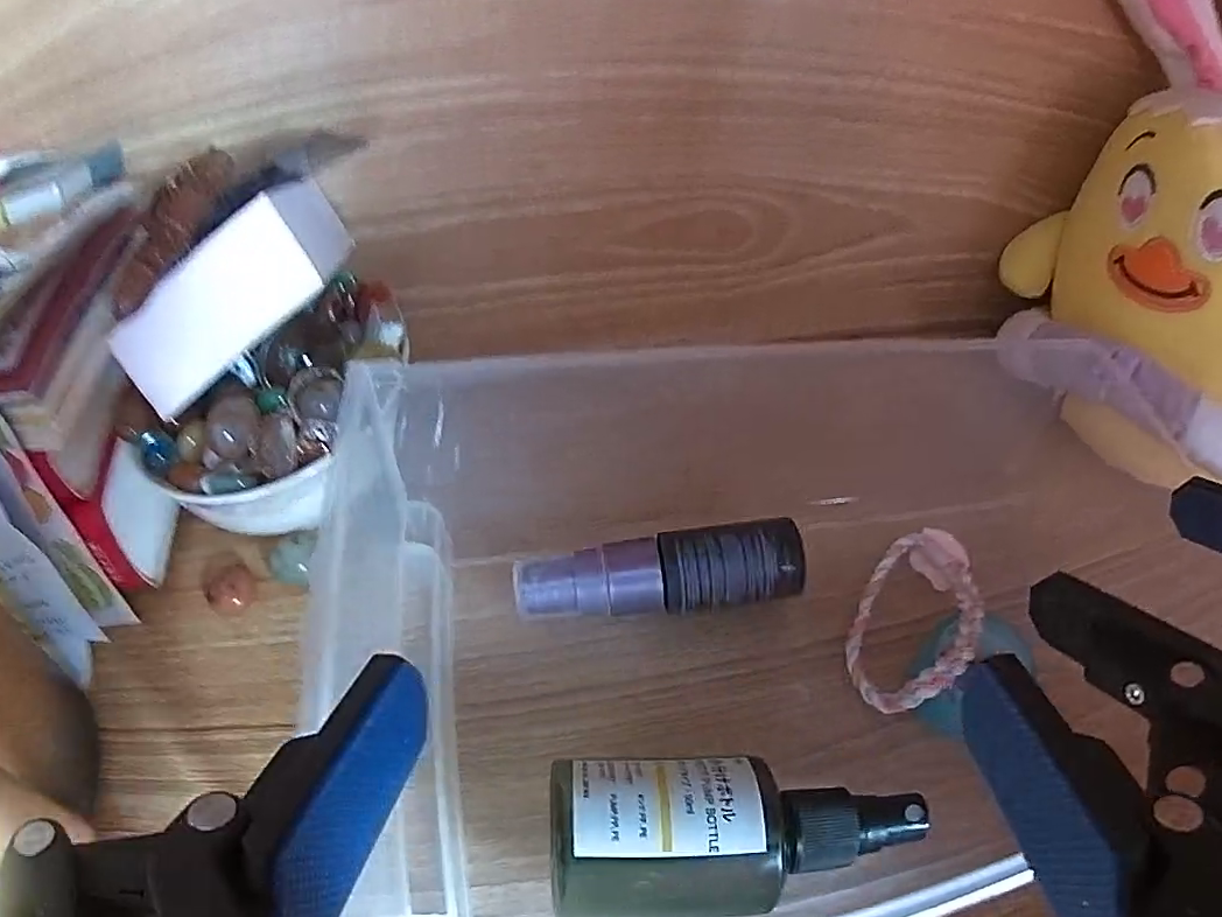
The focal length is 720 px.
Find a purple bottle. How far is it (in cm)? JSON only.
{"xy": [661, 569], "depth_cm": 20.8}
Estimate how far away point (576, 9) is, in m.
0.209
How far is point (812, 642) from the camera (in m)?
0.227
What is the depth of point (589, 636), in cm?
22.1
